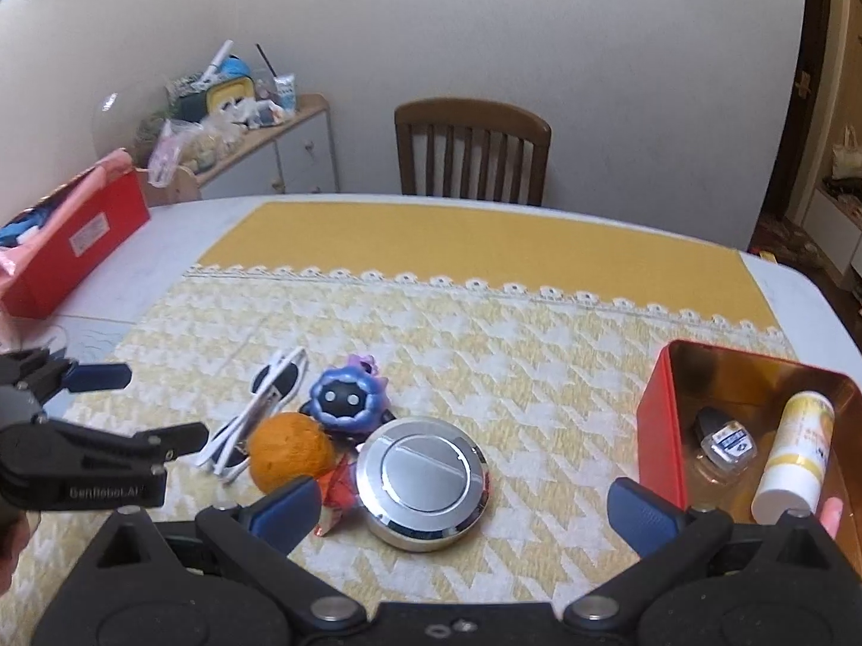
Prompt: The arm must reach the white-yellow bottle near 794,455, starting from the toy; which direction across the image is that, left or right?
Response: right

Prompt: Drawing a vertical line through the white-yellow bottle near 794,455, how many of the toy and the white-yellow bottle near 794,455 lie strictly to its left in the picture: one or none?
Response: one

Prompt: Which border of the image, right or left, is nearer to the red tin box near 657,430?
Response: right

